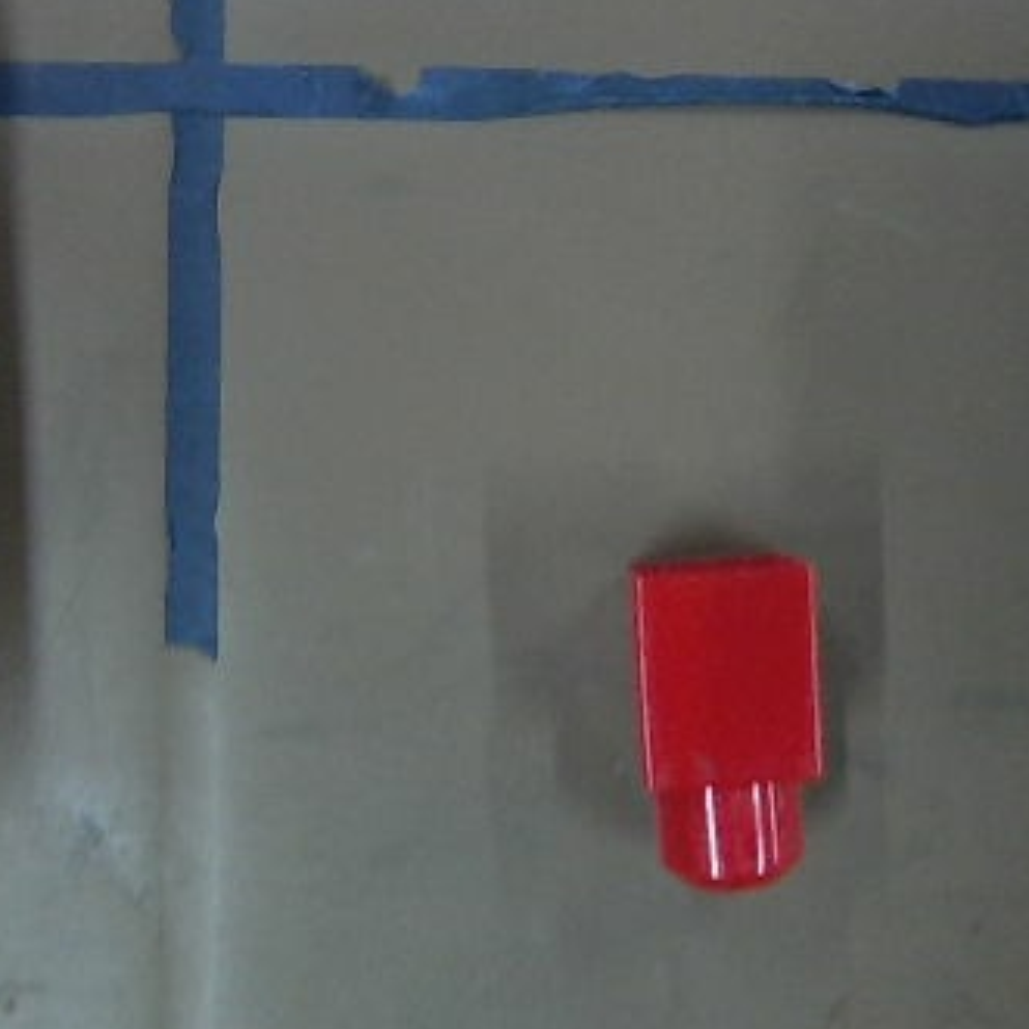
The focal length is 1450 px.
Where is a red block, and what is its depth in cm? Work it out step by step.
Pixel: (725, 632)
Endpoints: (723, 561), (736, 887)
Size in pixels = √((736 − 723)² + (887 − 561)²) = 326 px
True size ≈ 5.7 cm
Distance from the camera = focal length × true size ÷ size in pixels = 1450 × 5.7 ÷ 326 = 25.4 cm
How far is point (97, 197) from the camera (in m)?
0.27
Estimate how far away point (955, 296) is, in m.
0.27
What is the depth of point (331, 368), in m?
0.27
